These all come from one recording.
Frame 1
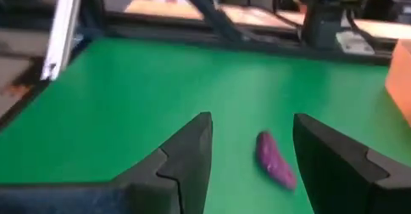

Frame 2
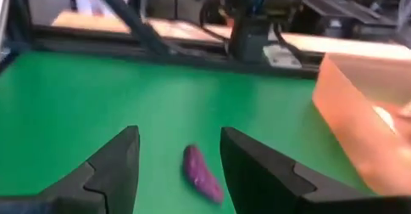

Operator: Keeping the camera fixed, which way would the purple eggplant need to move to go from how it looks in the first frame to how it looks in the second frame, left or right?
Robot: Left.
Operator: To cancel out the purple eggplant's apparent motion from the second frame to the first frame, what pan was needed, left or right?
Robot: Right.
